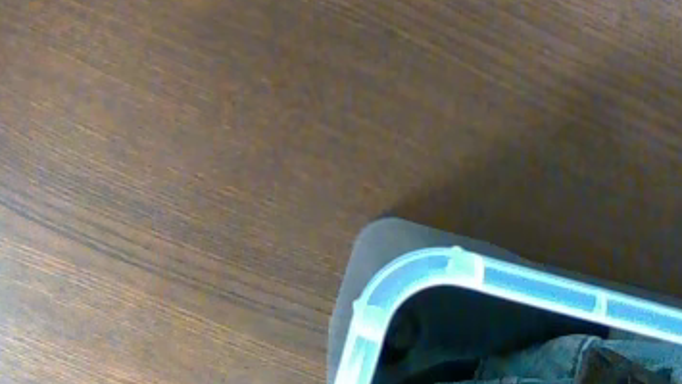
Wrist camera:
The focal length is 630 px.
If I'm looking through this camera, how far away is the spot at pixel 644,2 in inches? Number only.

13.1

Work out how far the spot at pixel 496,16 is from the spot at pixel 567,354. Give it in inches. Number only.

6.8

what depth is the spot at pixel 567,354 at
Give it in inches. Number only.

9.2

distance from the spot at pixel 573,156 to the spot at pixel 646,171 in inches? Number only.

1.6

